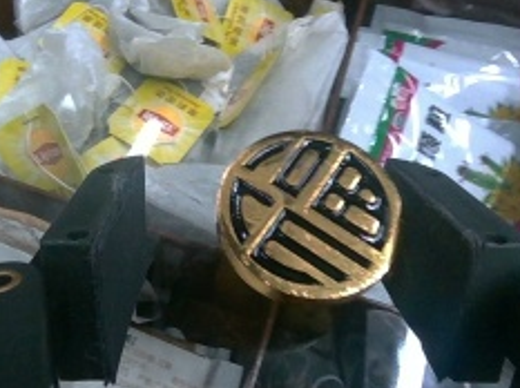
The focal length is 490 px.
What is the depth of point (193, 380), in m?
0.132
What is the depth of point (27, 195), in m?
0.129
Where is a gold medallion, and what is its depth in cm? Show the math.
Position in the image: (309, 195)
Endpoints: (219, 216), (398, 216)
Size in the image = 398 - 219 = 179 px
True size ≈ 2.7 cm
Depth = focal length * true size / size in the image = 490 * 2.7 / 179 = 7.4 cm
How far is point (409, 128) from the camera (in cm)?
13.7
